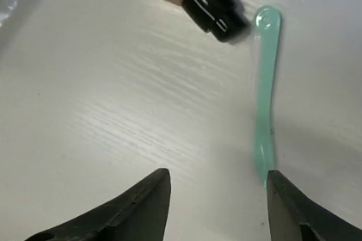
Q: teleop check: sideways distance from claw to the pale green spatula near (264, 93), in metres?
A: Right by 0.025 metres
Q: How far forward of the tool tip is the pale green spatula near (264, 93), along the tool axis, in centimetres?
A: Approx. 6.2 centimetres
